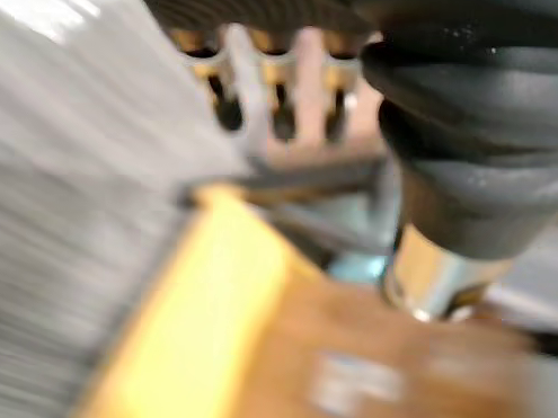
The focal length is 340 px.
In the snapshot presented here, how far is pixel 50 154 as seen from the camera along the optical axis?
529 mm

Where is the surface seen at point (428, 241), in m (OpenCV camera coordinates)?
(0.062, 0.014, 0.136)

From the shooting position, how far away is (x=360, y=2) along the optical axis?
0.056 meters

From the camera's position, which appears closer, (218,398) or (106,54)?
(218,398)

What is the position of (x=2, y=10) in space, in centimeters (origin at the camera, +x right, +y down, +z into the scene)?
(-39.1, -28.2, 49.6)

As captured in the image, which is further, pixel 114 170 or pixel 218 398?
pixel 114 170

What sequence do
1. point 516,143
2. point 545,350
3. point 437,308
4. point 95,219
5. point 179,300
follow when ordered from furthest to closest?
point 95,219 → point 179,300 → point 545,350 → point 437,308 → point 516,143

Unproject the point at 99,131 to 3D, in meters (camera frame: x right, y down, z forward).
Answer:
(-0.294, -0.129, 0.578)

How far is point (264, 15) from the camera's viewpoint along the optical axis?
75 millimetres

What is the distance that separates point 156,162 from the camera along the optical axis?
64.0cm

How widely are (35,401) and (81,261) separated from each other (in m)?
0.197

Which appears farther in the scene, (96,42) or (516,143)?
(96,42)

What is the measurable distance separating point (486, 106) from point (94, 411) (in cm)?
47.1

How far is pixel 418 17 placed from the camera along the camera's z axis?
0.164ft

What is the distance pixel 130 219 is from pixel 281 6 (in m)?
0.593

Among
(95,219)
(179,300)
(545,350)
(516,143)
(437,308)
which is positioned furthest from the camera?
(95,219)

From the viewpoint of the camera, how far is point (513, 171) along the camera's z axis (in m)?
0.082

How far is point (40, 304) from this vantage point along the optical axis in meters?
0.508

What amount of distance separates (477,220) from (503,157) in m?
0.040

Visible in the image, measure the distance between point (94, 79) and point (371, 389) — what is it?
0.612 metres

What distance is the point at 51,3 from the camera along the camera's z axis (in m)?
0.539

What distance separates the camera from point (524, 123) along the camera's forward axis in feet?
0.225

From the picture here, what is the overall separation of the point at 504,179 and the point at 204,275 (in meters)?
0.424
